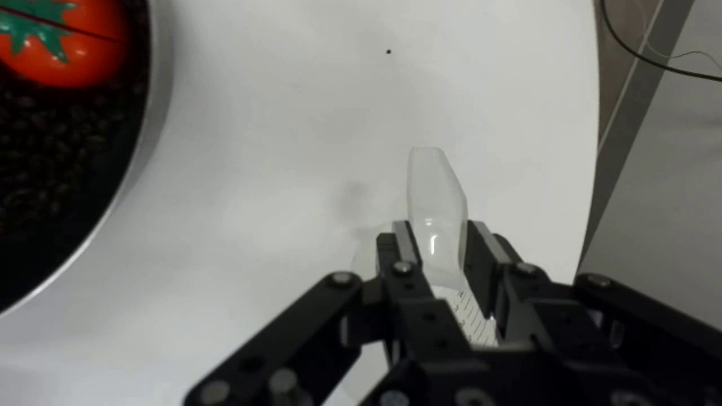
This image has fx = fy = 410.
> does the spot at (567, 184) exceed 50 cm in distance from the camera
No.
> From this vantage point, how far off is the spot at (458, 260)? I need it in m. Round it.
0.16
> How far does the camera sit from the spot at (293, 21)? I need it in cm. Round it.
25
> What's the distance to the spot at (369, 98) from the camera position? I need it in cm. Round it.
28
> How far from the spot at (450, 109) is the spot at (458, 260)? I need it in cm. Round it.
16
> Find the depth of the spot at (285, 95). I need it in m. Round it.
0.26
